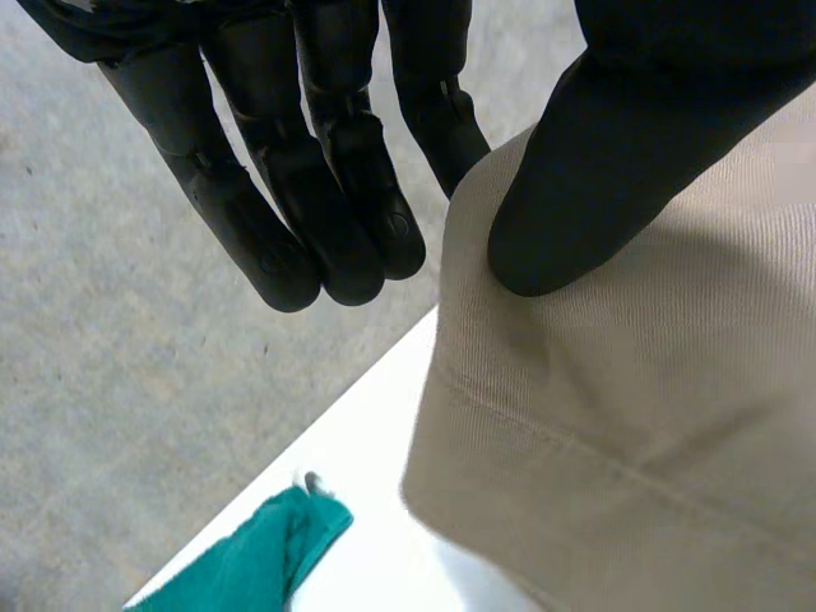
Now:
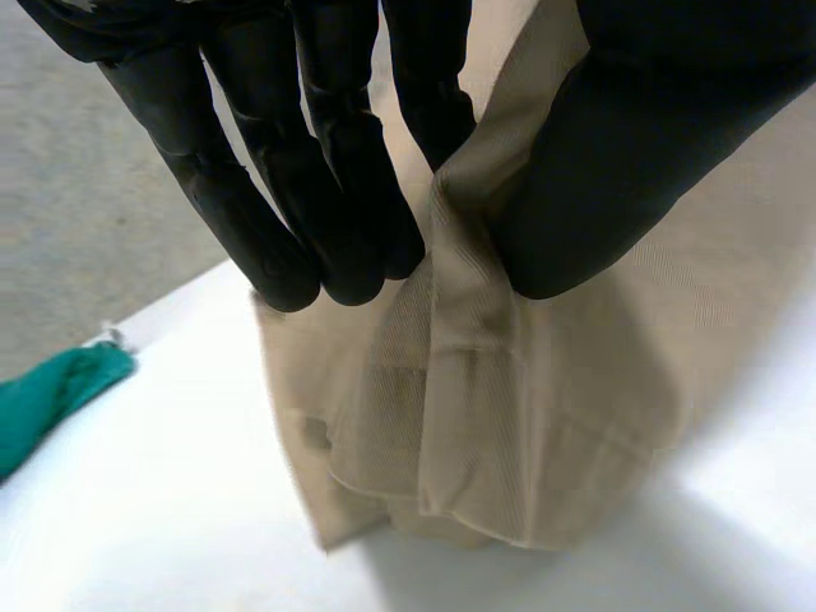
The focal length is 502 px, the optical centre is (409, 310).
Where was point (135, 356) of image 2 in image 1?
[343, 502]
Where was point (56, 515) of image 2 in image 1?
out of view
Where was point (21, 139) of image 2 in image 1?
[165, 289]
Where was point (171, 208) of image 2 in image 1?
[312, 325]
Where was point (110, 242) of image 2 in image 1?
[258, 374]
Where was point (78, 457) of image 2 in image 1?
out of view
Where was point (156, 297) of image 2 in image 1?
[309, 422]
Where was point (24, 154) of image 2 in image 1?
[170, 304]
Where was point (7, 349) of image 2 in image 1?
[173, 510]
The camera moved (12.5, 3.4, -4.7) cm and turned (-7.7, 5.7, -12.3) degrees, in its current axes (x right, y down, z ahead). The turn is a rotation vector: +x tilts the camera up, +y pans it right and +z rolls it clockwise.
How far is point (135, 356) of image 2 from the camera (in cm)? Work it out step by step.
Same point in image 1: (343, 502)
Lens distortion: small
Corrected for the turn = (343, 502) rotated by (7.7, -5.7, 12.3) degrees = (263, 409)
Parallax in x = 263 − 135 = 128 px
Pixels from centre = 263 − 409 = -146 px
Depth = (focal length × move right − pixels from centre × move ahead) ÷ parallax = (502 × 12.5 − (-146) × (-4.7)) ÷ 128 = (6275 − 686.2) ÷ 128 = 5588.8 ÷ 128 = 43.7 cm
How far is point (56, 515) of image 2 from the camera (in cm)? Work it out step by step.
Same point in image 1: out of view, so can't triangulate
Estimated depth ≈ 27.2 cm
